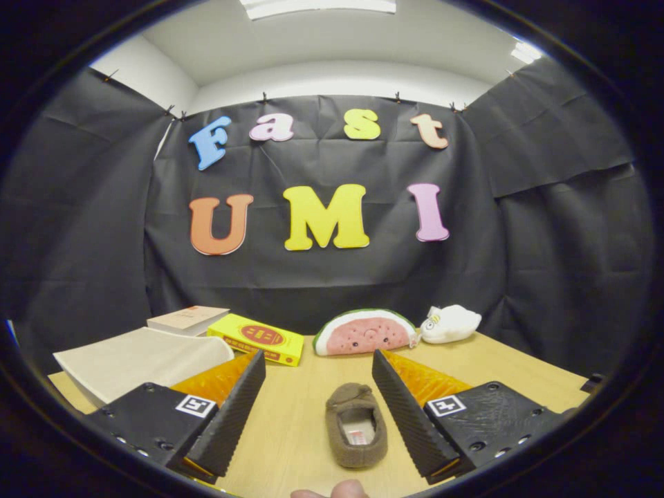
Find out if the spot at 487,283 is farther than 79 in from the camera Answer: no
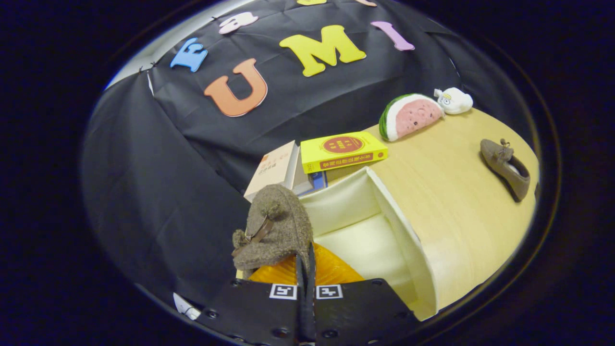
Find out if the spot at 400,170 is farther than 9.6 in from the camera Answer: yes
